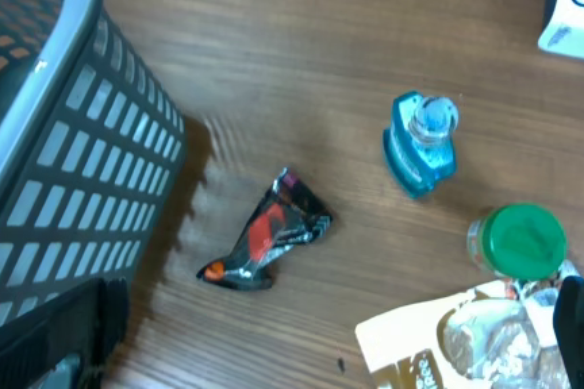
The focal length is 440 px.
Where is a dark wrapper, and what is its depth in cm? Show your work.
Location: (289, 220)
Edges: (232, 288), (311, 192)
Span in pixels = sqrt((311 - 232)**2 + (288 - 192)**2) = 124 px
True span ~ 12.2 cm
Distance from the camera = focal length * true span / span in pixels = 440 * 12.2 / 124 = 43.3 cm
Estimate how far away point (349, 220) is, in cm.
46.6
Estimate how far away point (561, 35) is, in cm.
47.0
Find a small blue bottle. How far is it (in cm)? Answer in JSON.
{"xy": [425, 116], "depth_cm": 30.9}
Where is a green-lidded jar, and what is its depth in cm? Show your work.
Location: (515, 241)
Edges: (468, 242), (565, 242)
Span in pixels = 565 - 468 = 97 px
True span ~ 8.8 cm
Distance from the camera = focal length * true span / span in pixels = 440 * 8.8 / 97 = 39.9 cm
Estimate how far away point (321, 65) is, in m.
0.511
